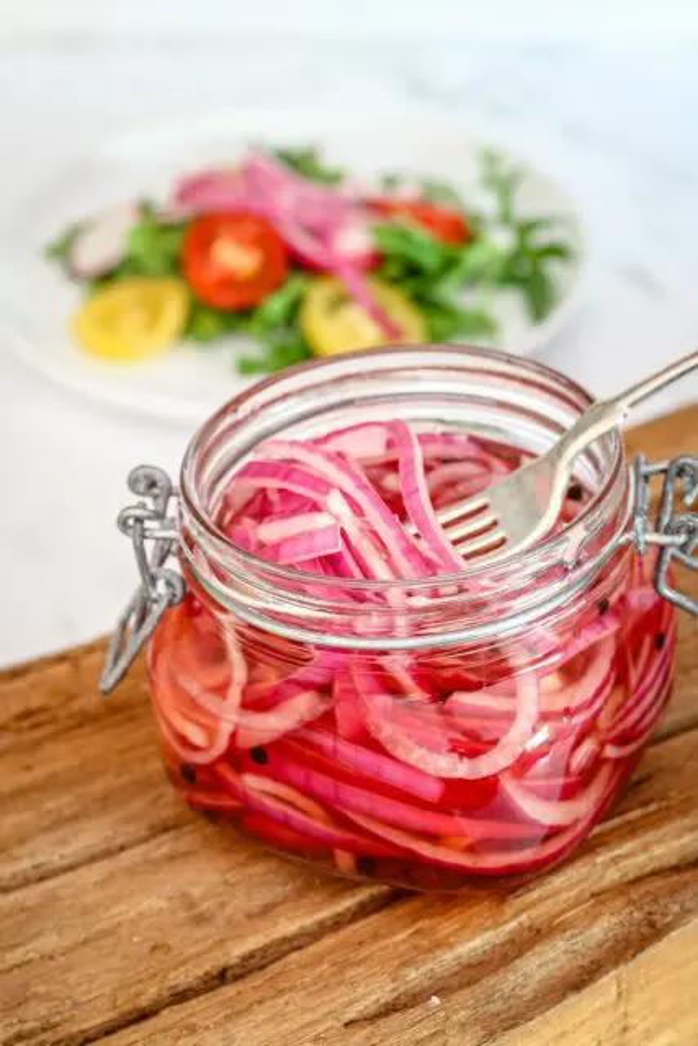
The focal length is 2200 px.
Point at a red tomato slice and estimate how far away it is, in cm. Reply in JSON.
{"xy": [232, 259], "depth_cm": 67.4}
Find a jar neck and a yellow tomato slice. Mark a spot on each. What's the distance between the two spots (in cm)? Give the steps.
Jar neck: pixel (402, 602), depth ≈ 41.1 cm
Yellow tomato slice: pixel (353, 321), depth ≈ 65.0 cm
Gap in the image plane ≈ 7.5 cm
Depth gap = 65.0 − 41.1 = 23.9 cm
Straight-line distance = √(gap in the image plane² + depth gap²) = √(7.5² + 23.9²) = 25.0 cm
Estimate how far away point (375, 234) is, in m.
0.674
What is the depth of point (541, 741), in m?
0.419
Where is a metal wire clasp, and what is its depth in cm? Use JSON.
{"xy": [149, 566], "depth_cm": 44.1}
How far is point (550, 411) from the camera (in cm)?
45.0
